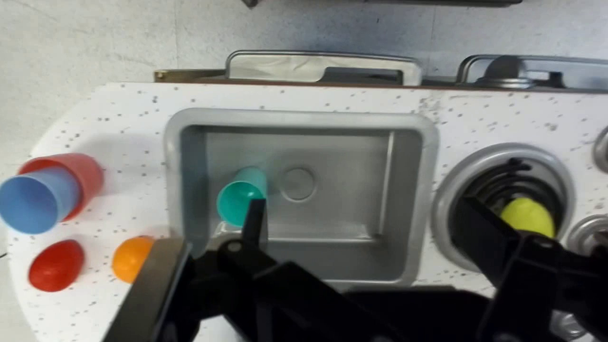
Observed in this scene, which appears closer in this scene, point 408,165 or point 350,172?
point 408,165

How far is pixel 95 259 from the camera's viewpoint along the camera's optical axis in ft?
1.17

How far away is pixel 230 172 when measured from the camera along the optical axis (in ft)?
1.33

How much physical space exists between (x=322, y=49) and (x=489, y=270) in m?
0.76

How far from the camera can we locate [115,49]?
0.81 metres

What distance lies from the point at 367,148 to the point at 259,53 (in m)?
0.18

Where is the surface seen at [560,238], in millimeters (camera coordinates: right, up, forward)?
(248, -65, 337)

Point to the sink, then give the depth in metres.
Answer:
(304, 118), 0.320 metres

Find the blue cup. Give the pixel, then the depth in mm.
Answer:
[38,199], 280 mm

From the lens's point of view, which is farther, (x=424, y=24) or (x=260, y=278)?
(x=424, y=24)

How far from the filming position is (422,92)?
30.9cm

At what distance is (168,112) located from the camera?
31.8cm

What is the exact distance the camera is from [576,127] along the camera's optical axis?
314 mm

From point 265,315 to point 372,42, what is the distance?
32.23 inches

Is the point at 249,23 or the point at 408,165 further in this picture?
the point at 249,23

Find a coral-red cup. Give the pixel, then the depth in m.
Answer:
[87, 177], 0.307 m

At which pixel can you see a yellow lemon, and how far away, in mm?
(527, 217), 297 mm

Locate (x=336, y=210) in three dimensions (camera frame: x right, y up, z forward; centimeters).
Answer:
(3.8, -4.7, 41.1)

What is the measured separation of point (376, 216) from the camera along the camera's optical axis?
40.9 centimetres

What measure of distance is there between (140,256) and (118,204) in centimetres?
6.1

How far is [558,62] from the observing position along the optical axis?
44.2 centimetres

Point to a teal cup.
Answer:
(242,197)
